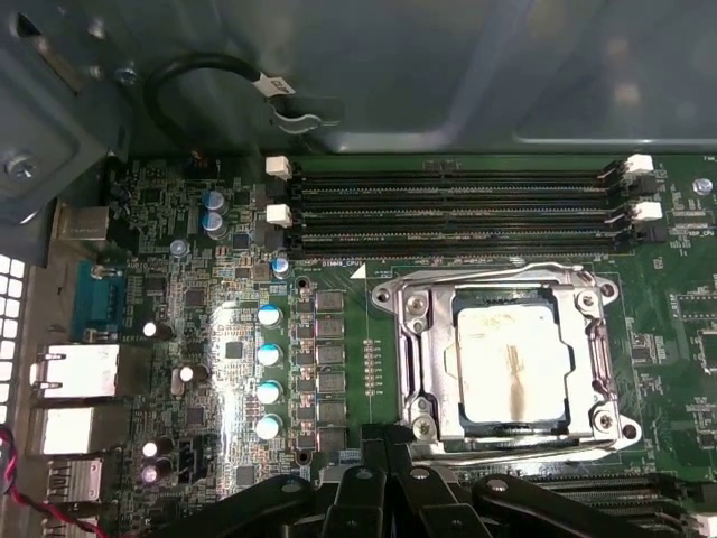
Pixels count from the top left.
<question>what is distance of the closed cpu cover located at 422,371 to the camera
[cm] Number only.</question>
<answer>16.9</answer>
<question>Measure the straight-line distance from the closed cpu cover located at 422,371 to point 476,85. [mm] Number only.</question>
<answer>105</answer>
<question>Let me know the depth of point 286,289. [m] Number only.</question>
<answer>0.179</answer>
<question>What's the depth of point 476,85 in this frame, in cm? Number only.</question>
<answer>15.5</answer>
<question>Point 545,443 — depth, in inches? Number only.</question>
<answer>6.6</answer>
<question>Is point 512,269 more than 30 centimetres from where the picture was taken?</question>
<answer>No</answer>
